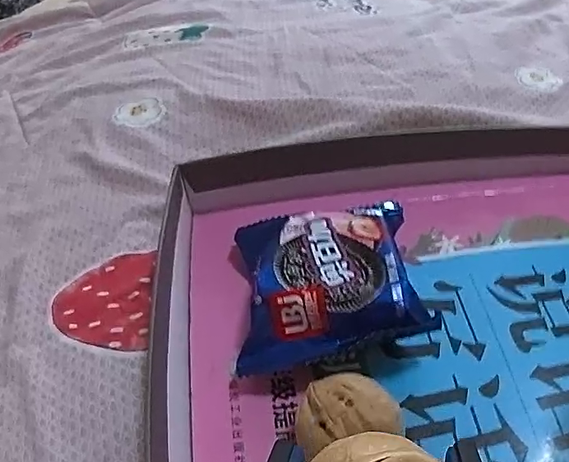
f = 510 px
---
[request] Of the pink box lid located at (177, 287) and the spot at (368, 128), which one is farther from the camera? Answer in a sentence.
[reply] My answer is the spot at (368, 128).
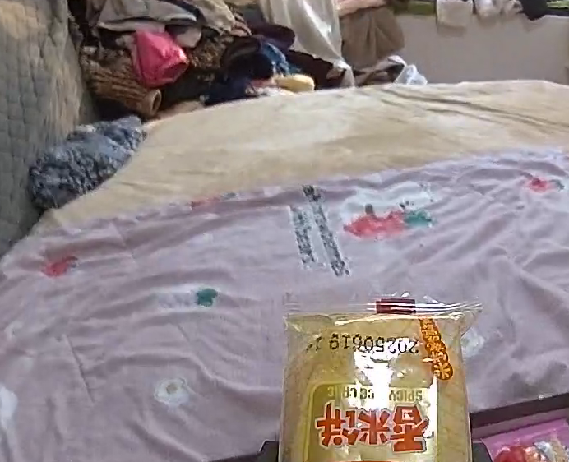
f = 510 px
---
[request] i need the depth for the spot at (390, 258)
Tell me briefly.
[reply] Roughly 577 mm.
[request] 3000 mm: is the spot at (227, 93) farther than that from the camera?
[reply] no
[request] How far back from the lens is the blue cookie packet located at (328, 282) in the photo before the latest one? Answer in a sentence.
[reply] That's 175 mm.
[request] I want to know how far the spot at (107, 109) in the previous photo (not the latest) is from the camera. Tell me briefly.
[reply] 330 mm or so.
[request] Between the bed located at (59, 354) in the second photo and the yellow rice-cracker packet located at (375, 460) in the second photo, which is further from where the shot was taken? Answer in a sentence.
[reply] It's the bed.
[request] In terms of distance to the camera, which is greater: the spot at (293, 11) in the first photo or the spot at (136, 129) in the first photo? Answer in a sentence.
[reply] The spot at (293, 11) in the first photo, it's more distant.
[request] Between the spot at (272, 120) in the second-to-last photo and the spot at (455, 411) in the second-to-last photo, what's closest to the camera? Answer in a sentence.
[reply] It's the spot at (455, 411) in the second-to-last photo.
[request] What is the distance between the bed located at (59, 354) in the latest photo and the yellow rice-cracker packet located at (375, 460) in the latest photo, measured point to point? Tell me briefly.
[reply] ~518 mm
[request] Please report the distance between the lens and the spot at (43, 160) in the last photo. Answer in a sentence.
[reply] The depth is 1095 mm.
